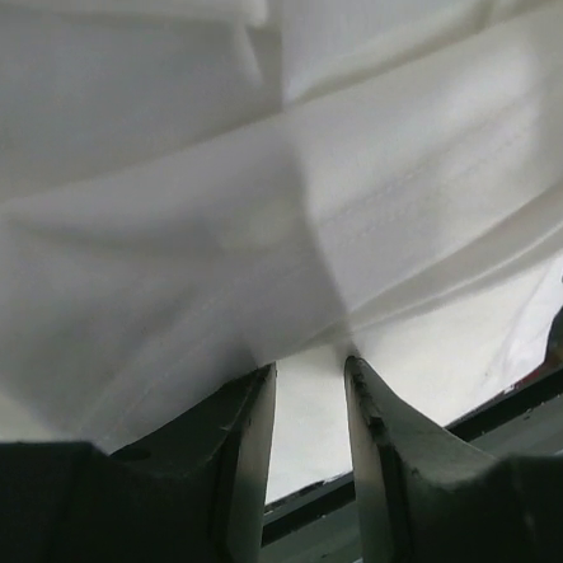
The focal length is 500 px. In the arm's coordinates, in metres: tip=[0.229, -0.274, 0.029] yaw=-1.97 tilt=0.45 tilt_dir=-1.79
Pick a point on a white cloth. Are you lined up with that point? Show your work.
White cloth: at (139, 229)
Spot straight below the gripper: (309, 365)
Error right in the picture ≈ -0.035 m
Error up in the picture ≈ 0.063 m
Picture right, in the arm's axes = (cos(yaw), sin(yaw)) = (cos(-1.97), sin(-1.97)) = (-0.389, -0.921)
Picture up, in the arm's axes = (-sin(yaw), cos(yaw)) = (0.921, -0.389)
Move = error right · picture right + error up · picture up = -0.035 · (-0.389, -0.921) + 0.063 · (0.921, -0.389) = (0.072, 0.008) m
Goal = tip + move = (0.229, -0.274) + (0.072, 0.008) = (0.301, -0.266) m
Distance to move = √(0.072² + 0.008²) = 0.072 m
Lined up (within 0.02 m)? 0.072 ≥ 0.02, so no
